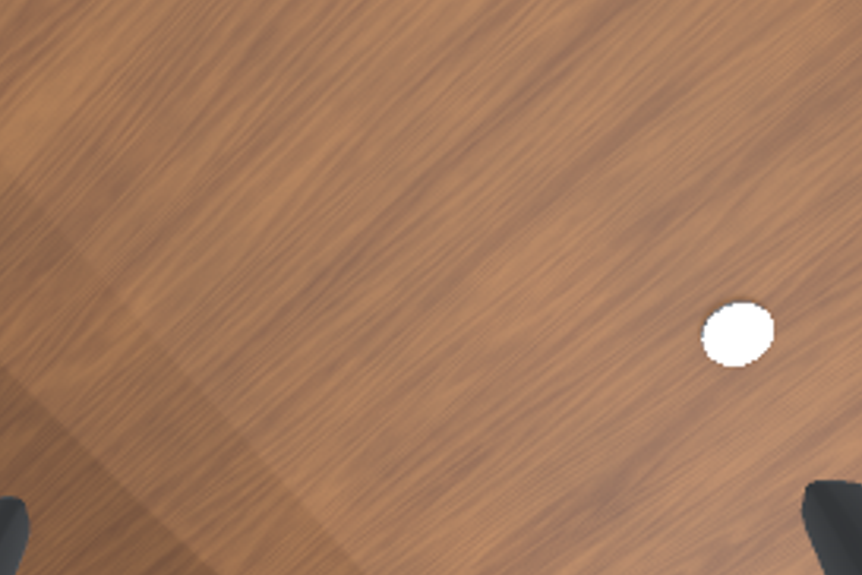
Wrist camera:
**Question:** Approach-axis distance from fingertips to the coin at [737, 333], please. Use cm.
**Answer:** 21 centimeters

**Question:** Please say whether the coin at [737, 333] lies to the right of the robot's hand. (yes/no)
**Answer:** yes

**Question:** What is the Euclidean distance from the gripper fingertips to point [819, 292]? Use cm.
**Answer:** 26 centimeters

